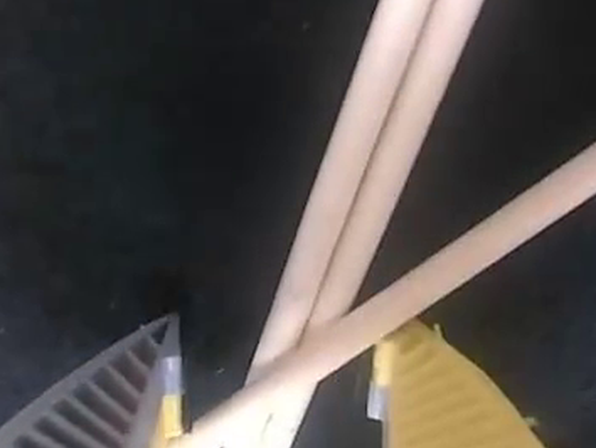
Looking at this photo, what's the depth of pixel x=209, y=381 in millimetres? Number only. 138
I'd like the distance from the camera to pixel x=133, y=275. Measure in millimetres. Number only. 126
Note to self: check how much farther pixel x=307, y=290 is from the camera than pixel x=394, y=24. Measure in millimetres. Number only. 21
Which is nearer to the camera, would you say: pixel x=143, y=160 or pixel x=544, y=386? pixel x=143, y=160
